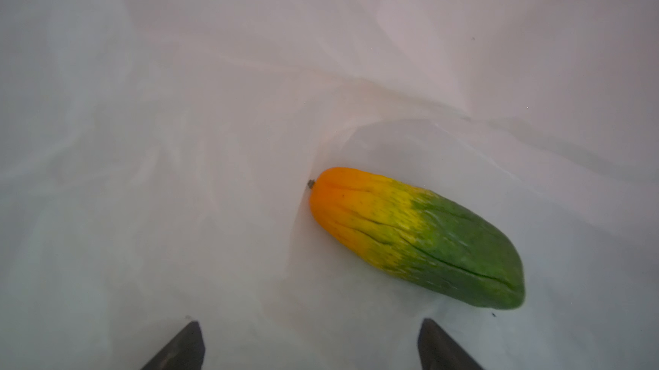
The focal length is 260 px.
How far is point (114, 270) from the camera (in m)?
0.152
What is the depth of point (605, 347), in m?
0.140
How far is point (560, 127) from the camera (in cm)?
24.7
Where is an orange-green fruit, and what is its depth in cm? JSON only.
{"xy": [414, 233], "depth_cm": 13.3}
